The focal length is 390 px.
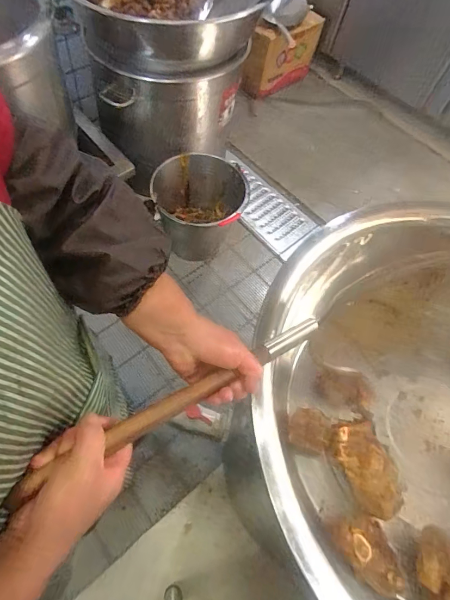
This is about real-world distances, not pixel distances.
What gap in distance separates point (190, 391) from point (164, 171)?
4.182 ft

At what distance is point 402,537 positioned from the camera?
731 millimetres

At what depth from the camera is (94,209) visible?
364 millimetres

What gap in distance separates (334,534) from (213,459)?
722 millimetres

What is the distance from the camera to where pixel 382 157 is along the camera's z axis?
6.856ft

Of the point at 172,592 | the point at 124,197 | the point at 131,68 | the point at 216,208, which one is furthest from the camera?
the point at 216,208

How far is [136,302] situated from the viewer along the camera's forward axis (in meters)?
0.392

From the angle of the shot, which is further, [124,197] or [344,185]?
[344,185]

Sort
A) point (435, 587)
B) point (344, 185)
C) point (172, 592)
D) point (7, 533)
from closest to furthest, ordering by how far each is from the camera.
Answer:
point (7, 533), point (435, 587), point (172, 592), point (344, 185)

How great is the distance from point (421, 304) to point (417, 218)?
21.9 centimetres

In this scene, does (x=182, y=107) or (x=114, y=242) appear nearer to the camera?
(x=114, y=242)

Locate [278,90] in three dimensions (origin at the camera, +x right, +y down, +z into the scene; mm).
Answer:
(347, -1370, 2409)

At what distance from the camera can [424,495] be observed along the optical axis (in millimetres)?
771

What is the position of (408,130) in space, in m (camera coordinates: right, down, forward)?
(1.065, -0.993, 2.246)

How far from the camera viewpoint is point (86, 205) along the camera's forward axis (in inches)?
14.32

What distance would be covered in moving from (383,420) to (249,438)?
1.766ft

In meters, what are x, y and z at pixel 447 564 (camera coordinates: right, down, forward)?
(0.325, 0.386, 0.661)

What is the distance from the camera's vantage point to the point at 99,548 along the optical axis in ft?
3.851

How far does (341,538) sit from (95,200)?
606 millimetres

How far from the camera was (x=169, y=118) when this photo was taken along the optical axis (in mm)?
1447

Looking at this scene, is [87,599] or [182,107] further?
[182,107]

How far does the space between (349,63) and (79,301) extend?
2625mm

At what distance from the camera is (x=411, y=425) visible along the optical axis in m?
0.813
